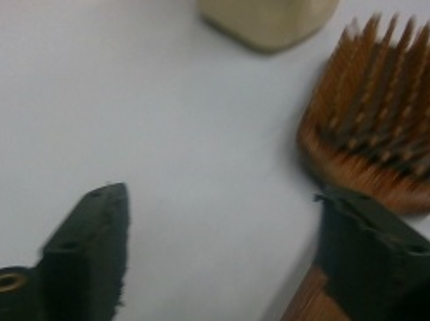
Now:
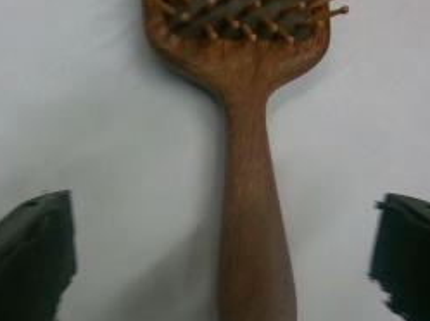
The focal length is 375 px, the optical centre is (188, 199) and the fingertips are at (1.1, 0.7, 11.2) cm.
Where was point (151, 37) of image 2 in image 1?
[299, 136]
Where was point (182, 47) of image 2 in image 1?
[322, 149]
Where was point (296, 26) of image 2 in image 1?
[429, 170]
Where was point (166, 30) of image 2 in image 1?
[314, 134]
